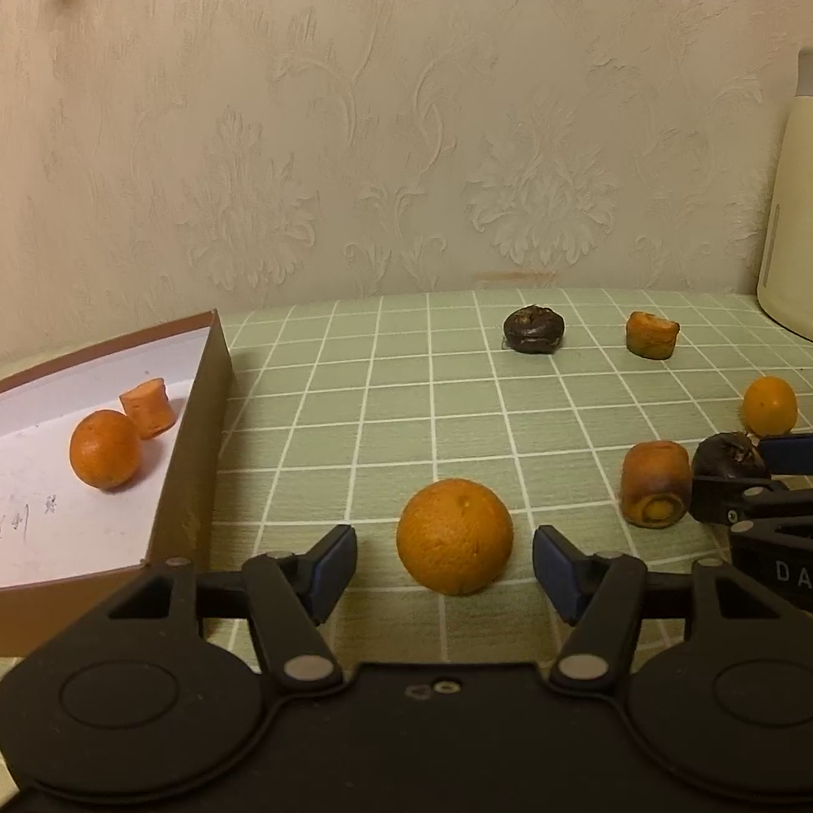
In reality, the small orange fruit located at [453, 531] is 3.8 centimetres wide.
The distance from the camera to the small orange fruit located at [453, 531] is 14.3 centimetres.
